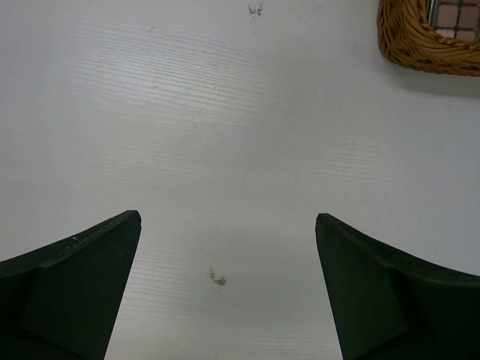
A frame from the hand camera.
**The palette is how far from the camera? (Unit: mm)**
270 mm.

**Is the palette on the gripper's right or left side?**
Right.

